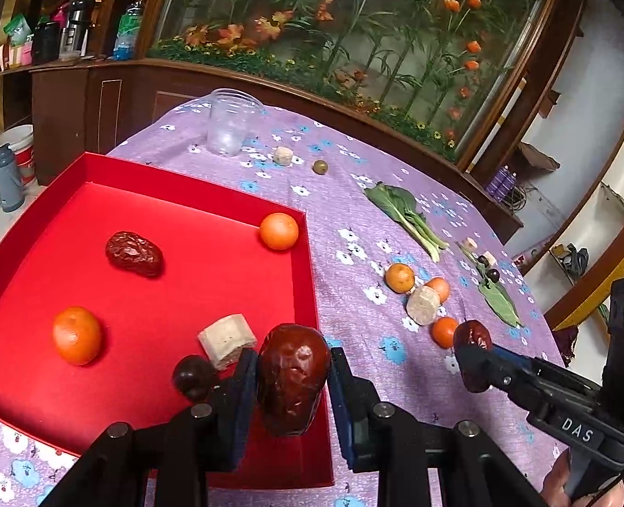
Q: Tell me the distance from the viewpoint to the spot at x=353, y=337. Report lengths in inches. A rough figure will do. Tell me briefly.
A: Around 9 inches.
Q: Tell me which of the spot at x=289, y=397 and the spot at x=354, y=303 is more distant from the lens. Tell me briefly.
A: The spot at x=354, y=303 is more distant.
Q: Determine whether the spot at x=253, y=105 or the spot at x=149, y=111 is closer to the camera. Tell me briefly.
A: The spot at x=253, y=105, by the look of it.
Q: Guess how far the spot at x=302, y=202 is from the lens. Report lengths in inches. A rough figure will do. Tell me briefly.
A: Estimated at 14 inches.
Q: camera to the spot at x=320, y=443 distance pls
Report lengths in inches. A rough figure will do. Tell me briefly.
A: Depth: 5 inches.
